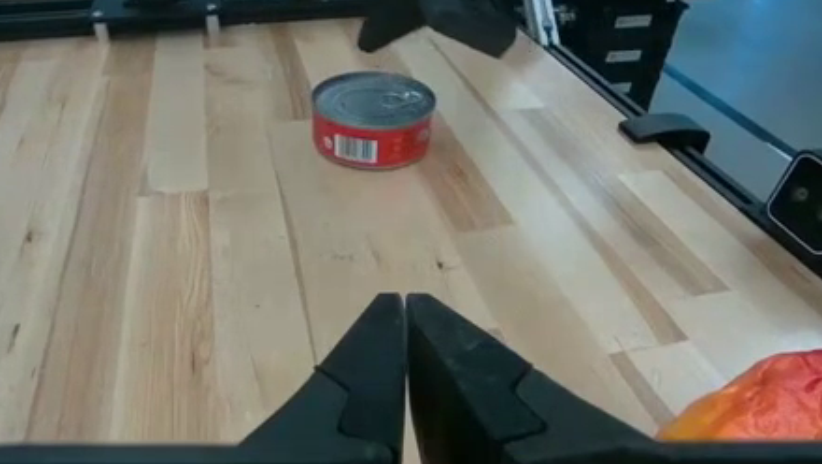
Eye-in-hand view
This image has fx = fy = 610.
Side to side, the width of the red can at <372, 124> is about 8 centimeters.
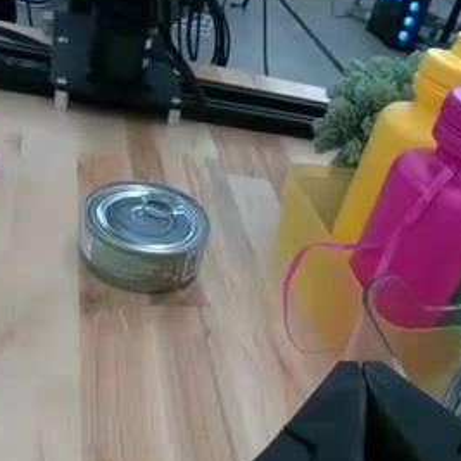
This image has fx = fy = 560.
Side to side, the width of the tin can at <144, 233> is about 8 centimeters.
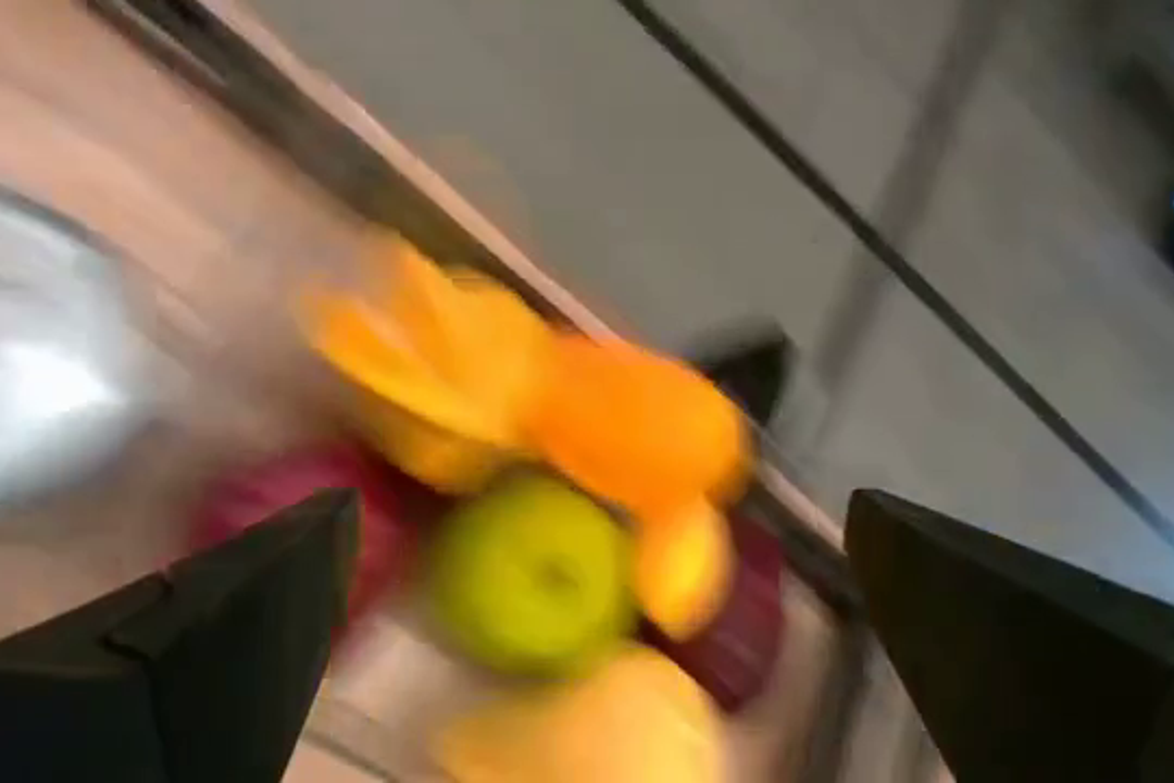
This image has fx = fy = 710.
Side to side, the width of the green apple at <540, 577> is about 7 centimeters.
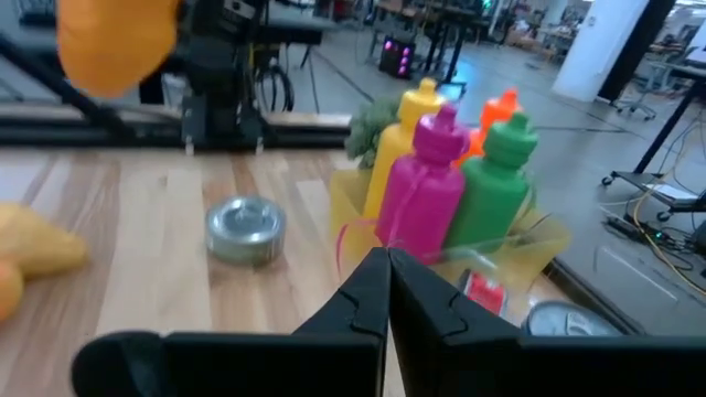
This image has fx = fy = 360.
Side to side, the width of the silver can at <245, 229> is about 8 centimeters.
